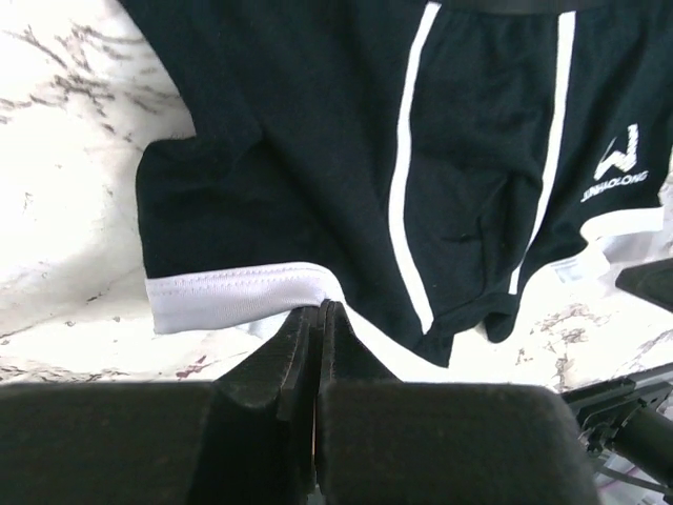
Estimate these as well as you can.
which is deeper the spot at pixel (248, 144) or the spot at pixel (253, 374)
The spot at pixel (248, 144)
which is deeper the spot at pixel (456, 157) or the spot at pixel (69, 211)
The spot at pixel (456, 157)
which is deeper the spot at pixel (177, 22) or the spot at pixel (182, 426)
The spot at pixel (177, 22)
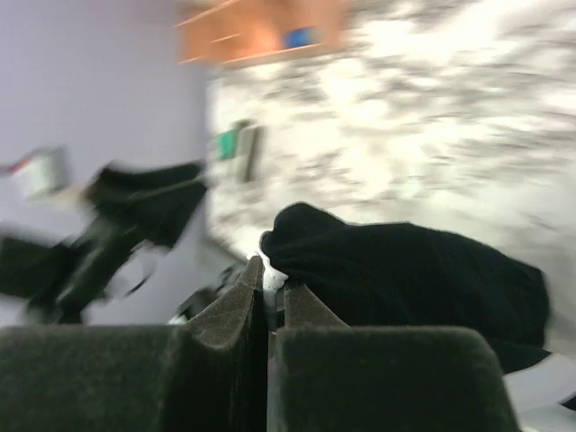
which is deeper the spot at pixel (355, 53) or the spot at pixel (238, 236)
The spot at pixel (238, 236)
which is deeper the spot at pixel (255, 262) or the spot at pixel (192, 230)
The spot at pixel (192, 230)
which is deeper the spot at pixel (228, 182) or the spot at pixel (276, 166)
The spot at pixel (228, 182)
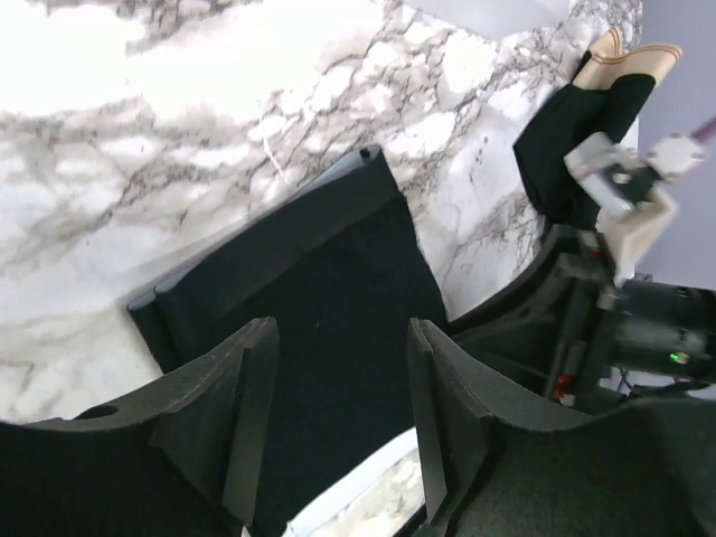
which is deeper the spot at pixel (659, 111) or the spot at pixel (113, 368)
The spot at pixel (659, 111)
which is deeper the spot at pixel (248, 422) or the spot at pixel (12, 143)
The spot at pixel (12, 143)
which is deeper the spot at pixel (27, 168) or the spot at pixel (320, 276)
The spot at pixel (320, 276)
